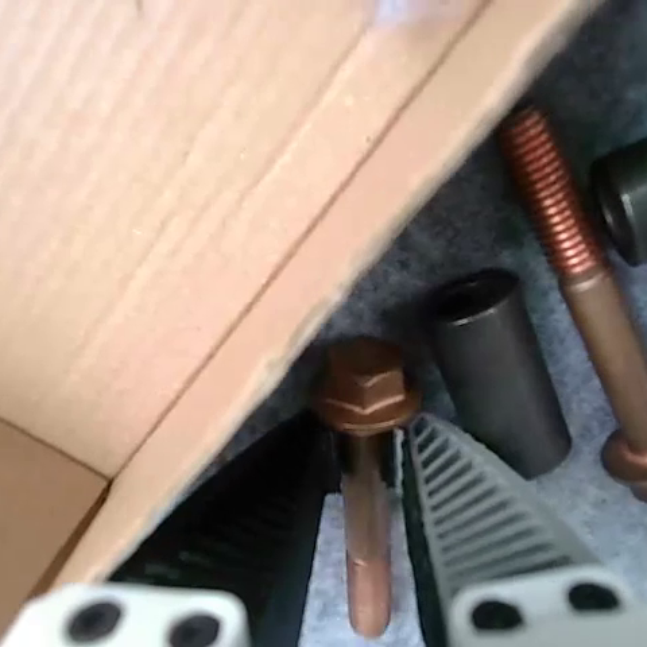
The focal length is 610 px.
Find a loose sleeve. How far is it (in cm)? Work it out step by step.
Pixel: (494, 371)
Opposite edges: (448, 393), (544, 361)
Size in the image = √((544 − 448)² + (393 − 361)²) = 101 px
True size ≈ 1.7 cm
Depth = focal length × true size / size in the image = 610 × 1.7 / 101 = 10.3 cm
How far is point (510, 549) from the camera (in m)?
0.083
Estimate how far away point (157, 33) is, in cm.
9.3
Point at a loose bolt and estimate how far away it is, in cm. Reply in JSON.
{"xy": [601, 309], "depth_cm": 10.3}
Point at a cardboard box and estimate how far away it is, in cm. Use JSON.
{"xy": [360, 256], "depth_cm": 5.4}
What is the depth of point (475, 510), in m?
0.092
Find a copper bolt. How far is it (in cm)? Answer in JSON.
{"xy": [365, 392], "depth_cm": 10.4}
